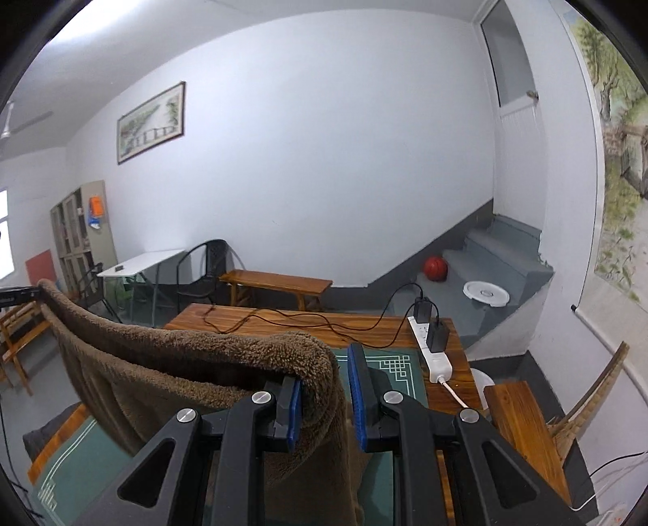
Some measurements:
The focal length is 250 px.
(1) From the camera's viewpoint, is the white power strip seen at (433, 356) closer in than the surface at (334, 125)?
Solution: yes
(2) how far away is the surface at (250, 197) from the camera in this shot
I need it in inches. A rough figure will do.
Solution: 77
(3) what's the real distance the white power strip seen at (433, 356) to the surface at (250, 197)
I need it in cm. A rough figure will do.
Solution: 192
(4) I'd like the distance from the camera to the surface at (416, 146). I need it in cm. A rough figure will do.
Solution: 163
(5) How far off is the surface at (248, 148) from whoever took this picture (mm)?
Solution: 1777
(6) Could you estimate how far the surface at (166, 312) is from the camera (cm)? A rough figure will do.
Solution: 225
